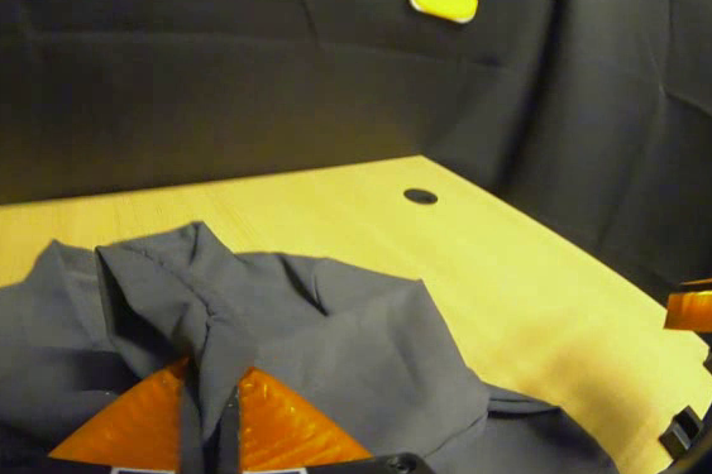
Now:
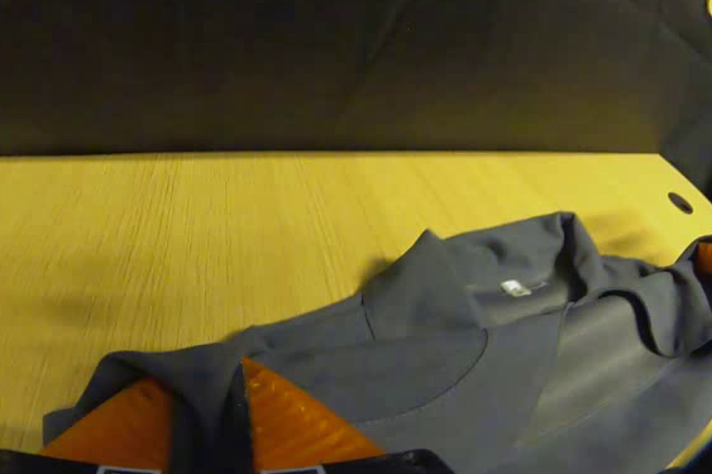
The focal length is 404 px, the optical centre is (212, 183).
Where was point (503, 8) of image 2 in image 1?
[113, 82]
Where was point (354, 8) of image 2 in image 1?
[7, 109]
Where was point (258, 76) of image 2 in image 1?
out of view
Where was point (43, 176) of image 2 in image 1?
out of view
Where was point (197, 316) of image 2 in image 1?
out of view
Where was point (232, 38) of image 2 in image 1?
out of view
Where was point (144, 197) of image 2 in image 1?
out of view
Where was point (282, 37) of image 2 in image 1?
out of view
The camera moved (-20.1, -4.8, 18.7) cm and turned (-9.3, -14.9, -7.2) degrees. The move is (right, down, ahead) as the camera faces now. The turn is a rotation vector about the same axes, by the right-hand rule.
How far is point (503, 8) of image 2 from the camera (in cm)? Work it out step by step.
In image 1: (113, 82)
Lens distortion: too large to triangulate
Estimated depth ≈ 22.1 cm
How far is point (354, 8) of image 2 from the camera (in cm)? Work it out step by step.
In image 1: (7, 109)
Lens distortion: too large to triangulate
Estimated depth ≈ 24.2 cm
